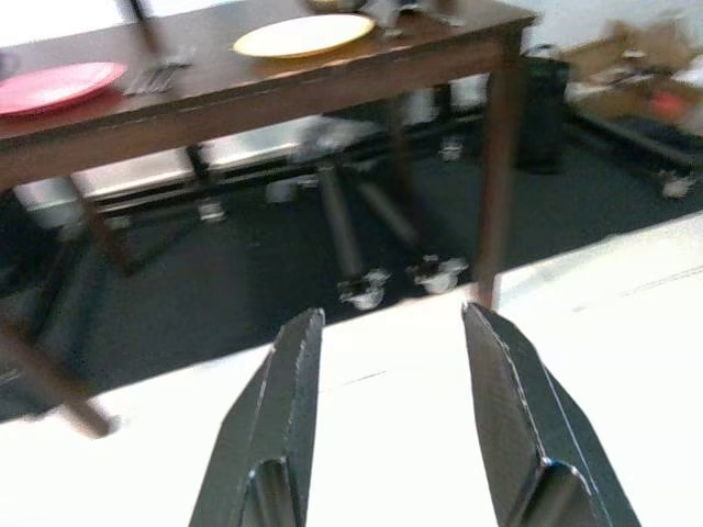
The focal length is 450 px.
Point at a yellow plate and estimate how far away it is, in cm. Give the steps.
Location: (309, 35)
Edges: (233, 48), (374, 25)
Size in pixels = sqrt((374 - 233)^2 + (48 - 25)^2) = 143 px
Real size ≈ 23.7 cm
Depth = focal length * real size / size in pixels = 450 * 23.7 / 143 = 74.6 cm
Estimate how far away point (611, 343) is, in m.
0.984
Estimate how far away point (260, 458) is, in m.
0.068
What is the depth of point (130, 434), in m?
0.955
